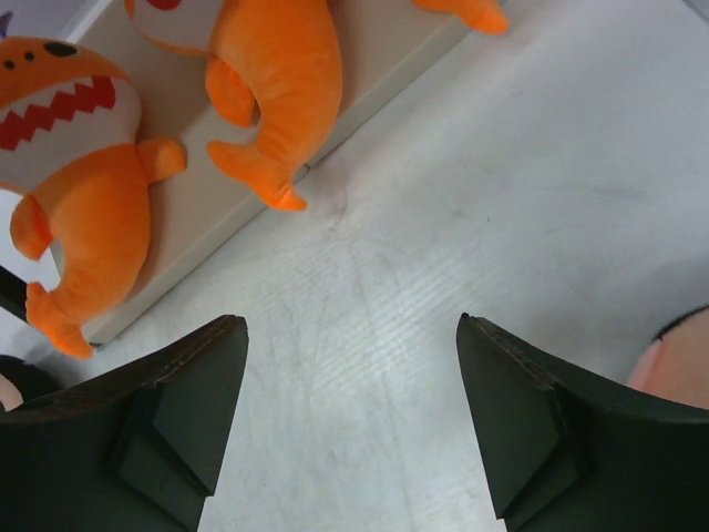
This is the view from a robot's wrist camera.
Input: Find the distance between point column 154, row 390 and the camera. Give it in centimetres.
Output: roughly 8.2 centimetres
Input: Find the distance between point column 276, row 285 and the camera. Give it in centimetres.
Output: roughly 30.7 centimetres
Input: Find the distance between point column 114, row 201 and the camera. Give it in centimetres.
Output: roughly 28.9 centimetres
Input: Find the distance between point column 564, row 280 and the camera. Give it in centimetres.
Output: roughly 23.4 centimetres
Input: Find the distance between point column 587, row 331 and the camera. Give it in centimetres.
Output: roughly 22.7 centimetres
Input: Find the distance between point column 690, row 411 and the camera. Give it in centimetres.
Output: roughly 7.1 centimetres
